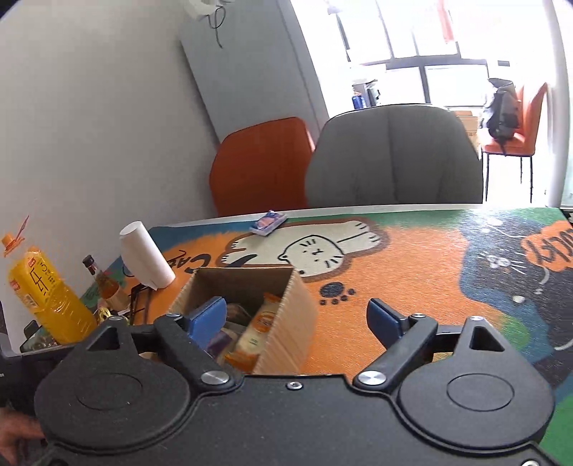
**what depth is pixel [413, 193] at
(a) 66 cm
(b) 218 cm
(c) 120 cm**
a

**Pixel [428, 157] is less than 100 cm from camera, true?
(a) Yes
(b) No**
a

**What's the as-the-crow-flies distance from pixel [428, 157] to pixel [221, 251]?
(a) 55 cm
(b) 29 cm**
a

**Pixel [260, 247] from pixel [424, 294], distance?
(a) 67 cm
(b) 33 cm
(c) 16 cm
(d) 8 cm**
b

